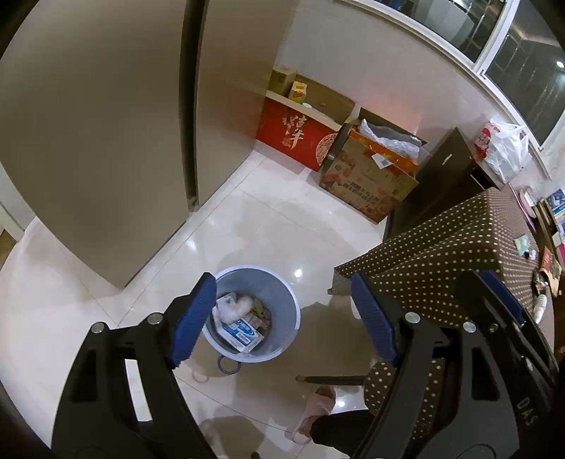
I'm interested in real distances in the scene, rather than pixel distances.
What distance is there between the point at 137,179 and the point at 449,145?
4.038 feet

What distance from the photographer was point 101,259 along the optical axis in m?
0.415

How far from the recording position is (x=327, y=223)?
3.344ft

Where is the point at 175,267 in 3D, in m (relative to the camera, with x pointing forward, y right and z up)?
(0.715, -0.402, -0.184)

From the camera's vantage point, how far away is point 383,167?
2.904 ft

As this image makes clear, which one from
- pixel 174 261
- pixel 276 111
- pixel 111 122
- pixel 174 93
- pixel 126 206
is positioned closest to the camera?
pixel 111 122

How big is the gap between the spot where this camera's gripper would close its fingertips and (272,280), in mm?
438

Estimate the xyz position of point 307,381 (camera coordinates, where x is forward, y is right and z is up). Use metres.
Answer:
(0.559, 0.076, -0.536)

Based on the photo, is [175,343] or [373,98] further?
[373,98]

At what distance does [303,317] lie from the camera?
748 millimetres

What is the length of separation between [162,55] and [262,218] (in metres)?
0.741

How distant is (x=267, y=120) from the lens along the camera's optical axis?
107.3cm

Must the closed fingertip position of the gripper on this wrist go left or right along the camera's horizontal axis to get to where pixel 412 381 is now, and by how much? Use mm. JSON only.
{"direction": "right", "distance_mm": 38}

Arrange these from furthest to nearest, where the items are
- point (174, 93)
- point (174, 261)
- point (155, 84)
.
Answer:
point (174, 261)
point (174, 93)
point (155, 84)

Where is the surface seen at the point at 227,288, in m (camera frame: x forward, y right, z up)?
(0.605, -0.168, -0.209)

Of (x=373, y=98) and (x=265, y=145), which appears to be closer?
(x=373, y=98)

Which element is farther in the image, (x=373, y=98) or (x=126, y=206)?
(x=373, y=98)

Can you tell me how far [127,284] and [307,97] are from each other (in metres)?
1.250

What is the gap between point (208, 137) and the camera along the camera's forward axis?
635mm

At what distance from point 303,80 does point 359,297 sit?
122.4 centimetres

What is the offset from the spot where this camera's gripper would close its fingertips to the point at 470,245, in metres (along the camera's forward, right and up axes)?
(0.056, 0.221, 0.002)

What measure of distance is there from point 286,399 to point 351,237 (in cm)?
76.8

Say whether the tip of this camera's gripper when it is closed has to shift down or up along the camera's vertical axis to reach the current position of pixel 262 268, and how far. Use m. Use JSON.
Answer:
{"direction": "down", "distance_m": 0.092}

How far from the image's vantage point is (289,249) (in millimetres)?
892

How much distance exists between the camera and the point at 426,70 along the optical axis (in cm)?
69.4

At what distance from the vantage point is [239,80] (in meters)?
0.587

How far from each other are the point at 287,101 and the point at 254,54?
1.345 ft
